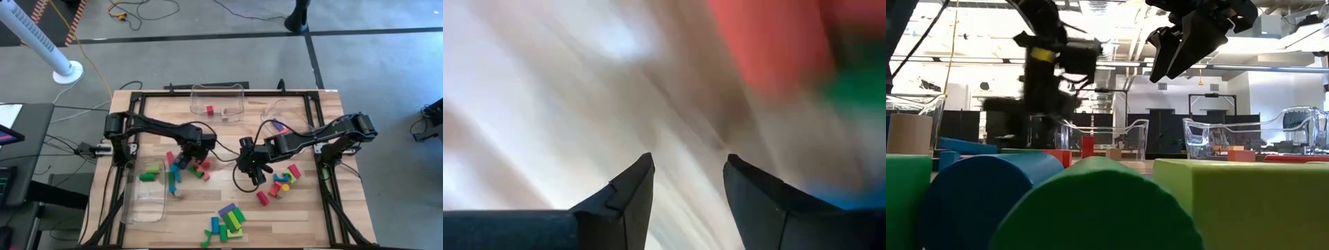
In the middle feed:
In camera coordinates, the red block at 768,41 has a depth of 0.092 m.
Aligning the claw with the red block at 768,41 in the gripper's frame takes 0.032 m right and 0.057 m up.
